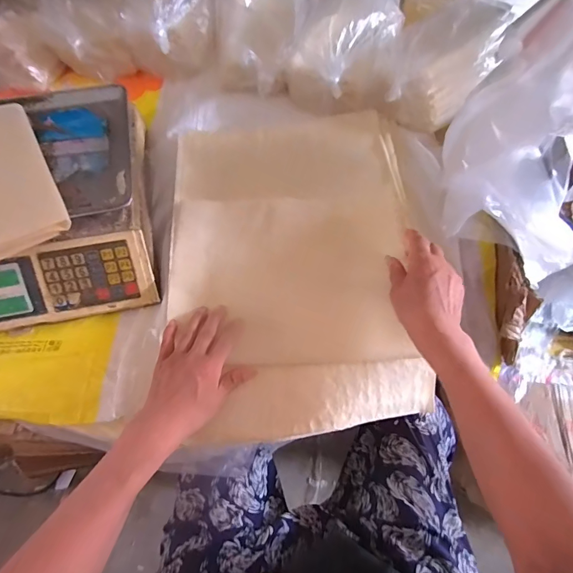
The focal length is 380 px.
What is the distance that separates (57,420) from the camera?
1.430 feet

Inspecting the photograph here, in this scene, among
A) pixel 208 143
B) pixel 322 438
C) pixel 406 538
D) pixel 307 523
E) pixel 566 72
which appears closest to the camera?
pixel 566 72

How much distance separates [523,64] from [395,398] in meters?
0.358

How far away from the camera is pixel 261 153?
0.583m

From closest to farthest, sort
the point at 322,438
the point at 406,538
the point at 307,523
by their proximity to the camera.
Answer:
1. the point at 406,538
2. the point at 307,523
3. the point at 322,438

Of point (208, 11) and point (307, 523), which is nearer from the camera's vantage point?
point (307, 523)

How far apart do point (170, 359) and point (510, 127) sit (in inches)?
16.62

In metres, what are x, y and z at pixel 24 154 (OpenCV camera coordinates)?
(-0.321, -0.161, 0.466)

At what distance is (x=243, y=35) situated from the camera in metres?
0.622

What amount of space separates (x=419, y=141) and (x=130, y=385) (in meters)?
0.537

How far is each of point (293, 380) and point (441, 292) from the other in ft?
0.634

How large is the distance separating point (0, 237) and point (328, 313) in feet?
1.208

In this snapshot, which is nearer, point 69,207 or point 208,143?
point 69,207

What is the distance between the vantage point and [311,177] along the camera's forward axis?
55.0 cm

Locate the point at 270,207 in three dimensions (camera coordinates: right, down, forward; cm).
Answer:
(-2.2, -11.1, 53.2)

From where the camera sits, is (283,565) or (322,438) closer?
(283,565)

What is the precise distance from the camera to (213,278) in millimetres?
490

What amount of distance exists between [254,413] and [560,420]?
0.679m

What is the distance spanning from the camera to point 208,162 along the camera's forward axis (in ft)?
1.887

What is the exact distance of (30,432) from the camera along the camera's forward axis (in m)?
0.499

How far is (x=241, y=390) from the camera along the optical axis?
430mm

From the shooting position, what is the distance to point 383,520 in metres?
0.456

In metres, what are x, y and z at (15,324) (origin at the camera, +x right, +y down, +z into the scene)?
(-0.339, 0.048, 0.475)
